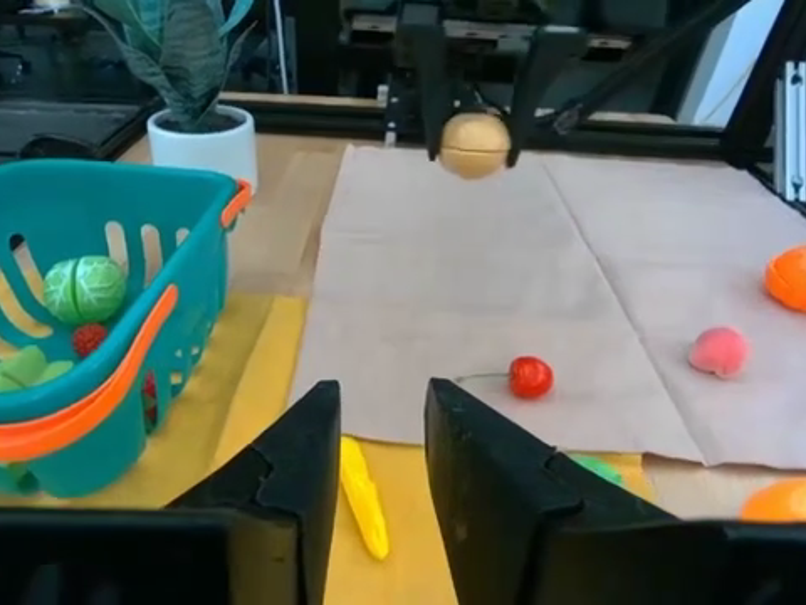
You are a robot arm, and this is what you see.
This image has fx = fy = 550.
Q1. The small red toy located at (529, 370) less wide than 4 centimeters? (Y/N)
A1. Y.

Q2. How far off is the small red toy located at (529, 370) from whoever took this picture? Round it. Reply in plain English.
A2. 31 centimeters, roughly.

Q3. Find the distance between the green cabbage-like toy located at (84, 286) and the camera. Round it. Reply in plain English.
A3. I'd say 35 centimeters.

